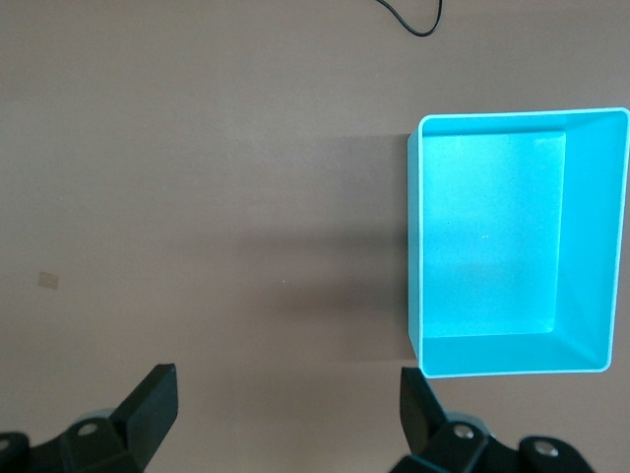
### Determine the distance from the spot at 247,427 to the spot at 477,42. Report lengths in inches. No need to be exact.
Roughly 26 inches.

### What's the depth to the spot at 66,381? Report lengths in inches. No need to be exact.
Its depth is about 23 inches.

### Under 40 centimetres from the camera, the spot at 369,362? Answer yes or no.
no

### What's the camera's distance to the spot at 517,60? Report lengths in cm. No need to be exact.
Looks like 51 centimetres.

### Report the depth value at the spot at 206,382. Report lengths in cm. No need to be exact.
Estimated at 59 centimetres.

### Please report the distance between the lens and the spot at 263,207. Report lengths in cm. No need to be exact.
55 centimetres from the camera.

